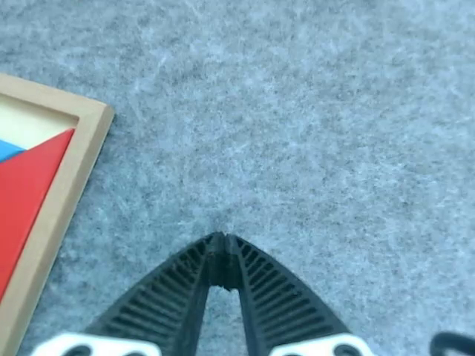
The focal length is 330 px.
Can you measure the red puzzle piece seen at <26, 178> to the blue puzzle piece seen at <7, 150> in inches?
0.7 inches.
